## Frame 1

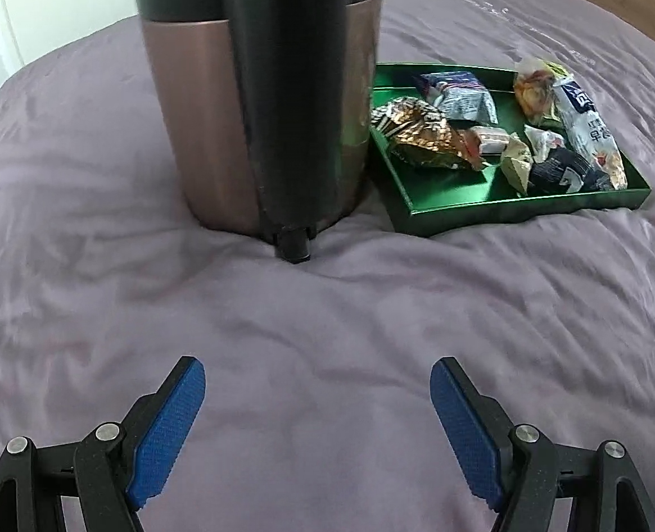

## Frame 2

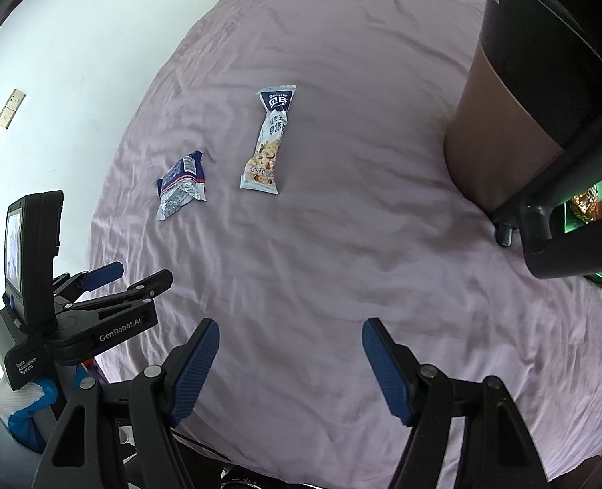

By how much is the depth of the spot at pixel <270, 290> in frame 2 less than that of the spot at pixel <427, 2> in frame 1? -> 38.5 cm
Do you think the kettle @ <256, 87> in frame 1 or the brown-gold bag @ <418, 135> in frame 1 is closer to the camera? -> the kettle
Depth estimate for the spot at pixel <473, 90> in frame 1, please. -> 27.9 cm
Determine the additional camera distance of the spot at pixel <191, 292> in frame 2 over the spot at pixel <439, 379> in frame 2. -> 19.7 cm
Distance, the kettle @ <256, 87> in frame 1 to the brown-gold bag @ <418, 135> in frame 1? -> 18.6 cm
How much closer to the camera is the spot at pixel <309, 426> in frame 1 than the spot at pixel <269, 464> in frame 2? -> 5.4 cm
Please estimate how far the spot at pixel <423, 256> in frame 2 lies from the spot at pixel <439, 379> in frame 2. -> 14.8 cm
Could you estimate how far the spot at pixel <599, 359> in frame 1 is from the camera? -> 15.1 cm
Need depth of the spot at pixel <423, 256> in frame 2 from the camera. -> 19.6 cm
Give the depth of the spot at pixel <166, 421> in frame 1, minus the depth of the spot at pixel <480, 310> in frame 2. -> -9.0 cm
